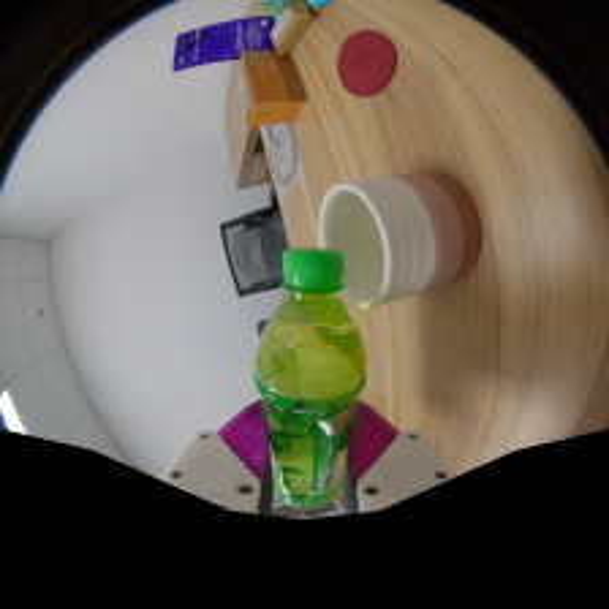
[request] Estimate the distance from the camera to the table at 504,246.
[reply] About 3.9 in
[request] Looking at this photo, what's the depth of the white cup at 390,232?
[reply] About 3.8 in
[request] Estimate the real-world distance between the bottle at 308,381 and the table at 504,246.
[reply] About 5.3 in
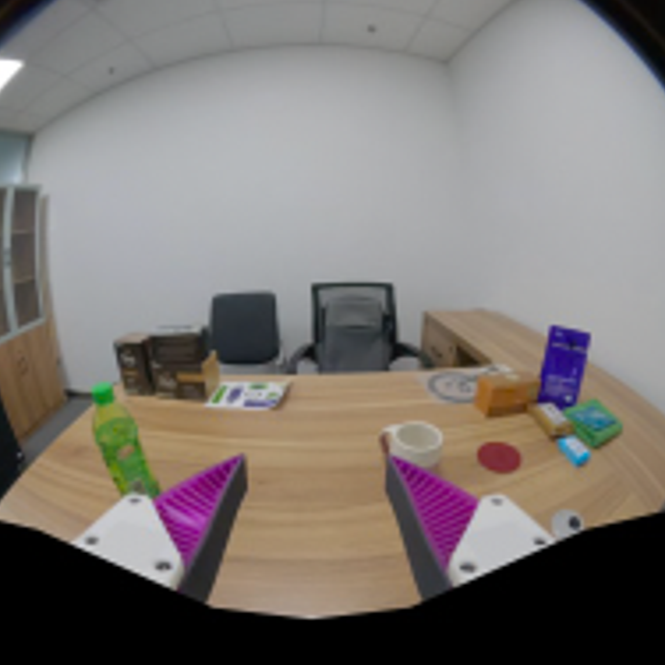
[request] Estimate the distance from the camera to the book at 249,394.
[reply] About 27.8 in
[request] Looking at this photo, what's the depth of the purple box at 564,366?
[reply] About 22.2 in
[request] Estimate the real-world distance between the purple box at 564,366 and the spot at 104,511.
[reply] About 37.1 in
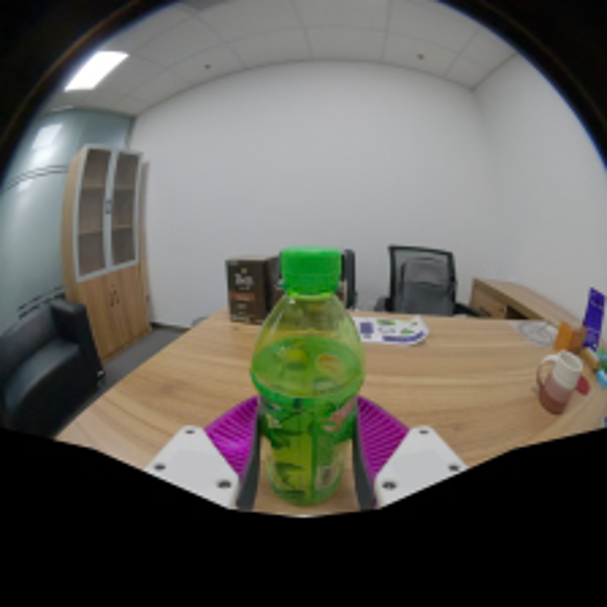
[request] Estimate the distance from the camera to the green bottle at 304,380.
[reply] About 3.7 in
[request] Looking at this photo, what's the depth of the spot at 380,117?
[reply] About 50.1 in
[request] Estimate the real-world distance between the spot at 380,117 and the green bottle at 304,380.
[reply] About 75.2 in
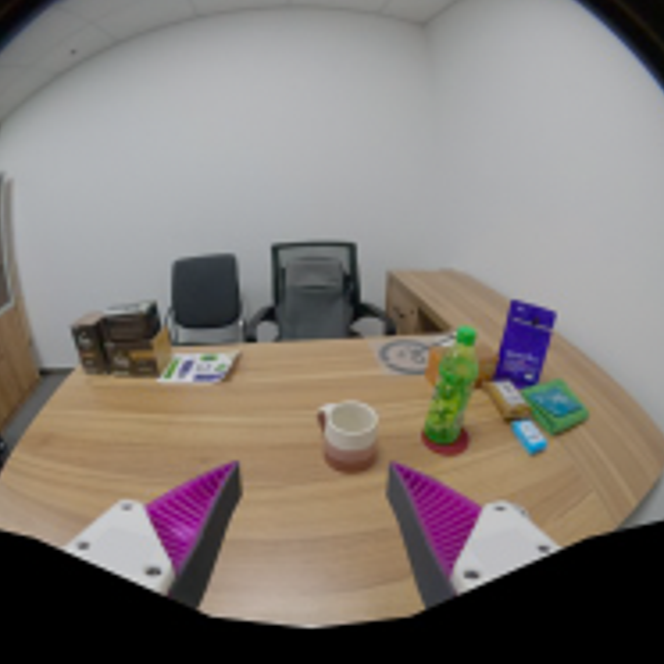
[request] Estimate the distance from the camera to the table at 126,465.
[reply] About 15.9 in
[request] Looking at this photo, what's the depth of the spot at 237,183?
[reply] About 62.0 in
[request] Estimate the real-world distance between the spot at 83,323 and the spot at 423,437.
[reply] About 31.6 in
